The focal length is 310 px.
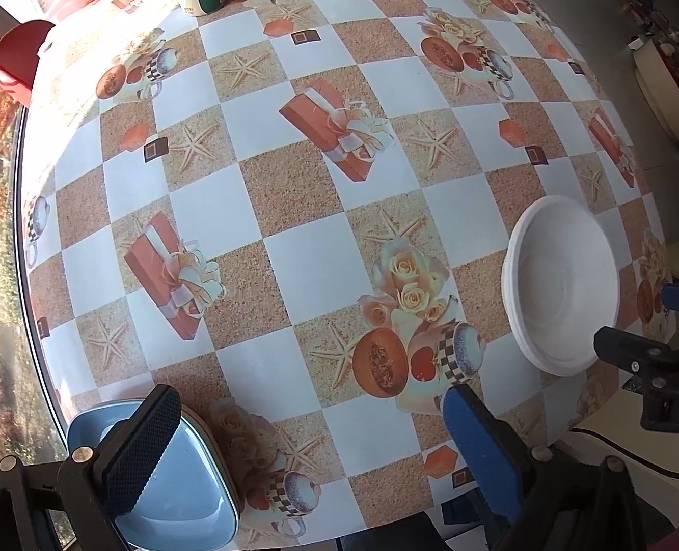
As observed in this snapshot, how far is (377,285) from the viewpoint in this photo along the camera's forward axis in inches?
9.54

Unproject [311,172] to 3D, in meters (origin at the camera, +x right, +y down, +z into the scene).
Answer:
(-0.021, -0.084, 0.245)

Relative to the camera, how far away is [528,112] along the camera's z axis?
26.3 cm

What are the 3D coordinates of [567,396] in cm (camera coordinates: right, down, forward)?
(23.6, 11.6, 24.2)

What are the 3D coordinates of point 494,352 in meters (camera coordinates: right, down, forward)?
(0.135, 0.064, 0.243)

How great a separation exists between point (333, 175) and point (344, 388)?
169 mm

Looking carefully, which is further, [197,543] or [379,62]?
[379,62]

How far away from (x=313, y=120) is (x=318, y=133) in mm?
14

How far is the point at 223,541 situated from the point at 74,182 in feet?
1.196

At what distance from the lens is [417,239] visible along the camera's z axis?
24.6cm

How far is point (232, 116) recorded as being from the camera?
243mm

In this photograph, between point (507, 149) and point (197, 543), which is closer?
point (197, 543)

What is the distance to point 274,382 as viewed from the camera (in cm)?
23.1

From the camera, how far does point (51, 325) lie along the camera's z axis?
20.8cm

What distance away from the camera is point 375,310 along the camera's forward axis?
0.241m

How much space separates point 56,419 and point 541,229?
20.24 inches

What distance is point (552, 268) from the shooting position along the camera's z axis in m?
0.241

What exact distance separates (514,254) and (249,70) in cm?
28.1

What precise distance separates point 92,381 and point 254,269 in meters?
0.189

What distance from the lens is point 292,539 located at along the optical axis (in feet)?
0.718
